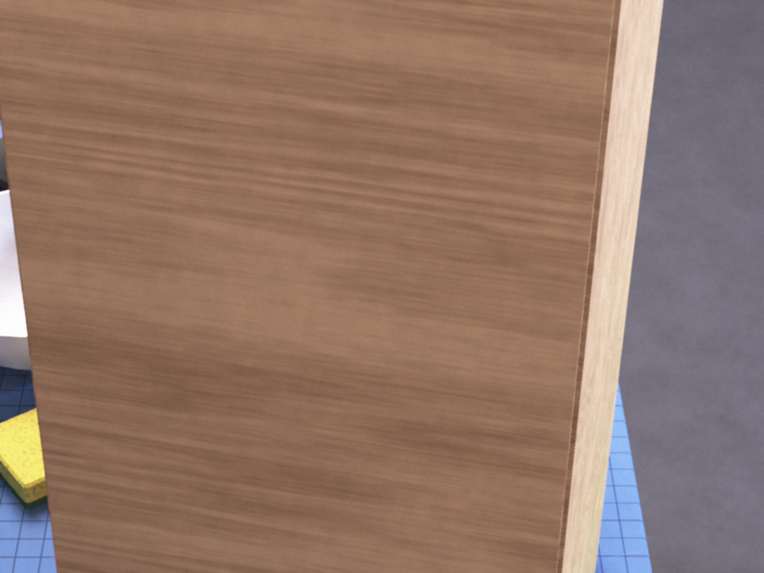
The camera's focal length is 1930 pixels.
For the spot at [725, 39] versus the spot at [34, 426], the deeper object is the spot at [725, 39].
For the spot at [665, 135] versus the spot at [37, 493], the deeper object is the spot at [665, 135].
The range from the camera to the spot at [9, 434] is 142 cm.
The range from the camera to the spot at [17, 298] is 158 cm.
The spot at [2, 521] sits 138 cm from the camera.
